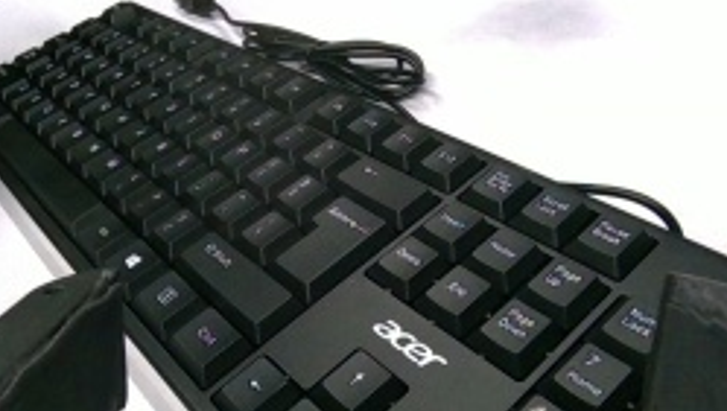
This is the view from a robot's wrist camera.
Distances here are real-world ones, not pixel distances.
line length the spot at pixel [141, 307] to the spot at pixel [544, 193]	129 mm.
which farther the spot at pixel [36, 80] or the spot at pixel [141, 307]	The spot at pixel [36, 80].
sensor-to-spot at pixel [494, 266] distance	178 mm.
